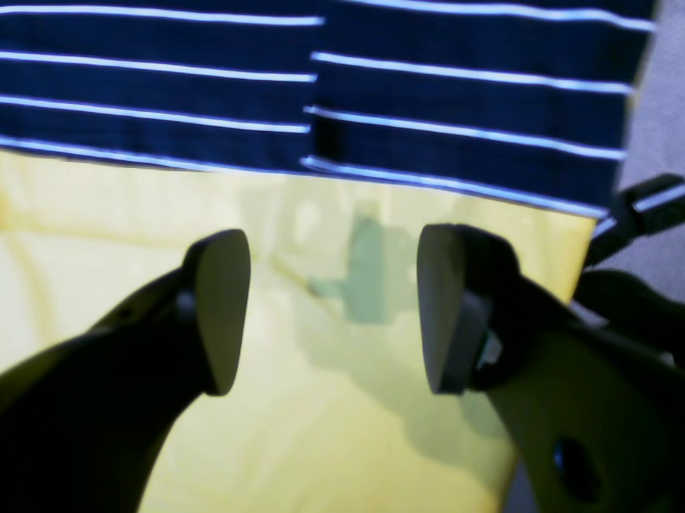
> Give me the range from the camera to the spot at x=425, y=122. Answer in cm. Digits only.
19.4
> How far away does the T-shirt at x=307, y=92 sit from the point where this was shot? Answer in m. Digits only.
0.198
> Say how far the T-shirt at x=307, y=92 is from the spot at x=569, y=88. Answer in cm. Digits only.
12.5
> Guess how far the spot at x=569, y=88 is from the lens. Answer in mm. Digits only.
180
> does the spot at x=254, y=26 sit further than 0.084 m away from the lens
yes
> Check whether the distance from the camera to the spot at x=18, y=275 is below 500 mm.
yes
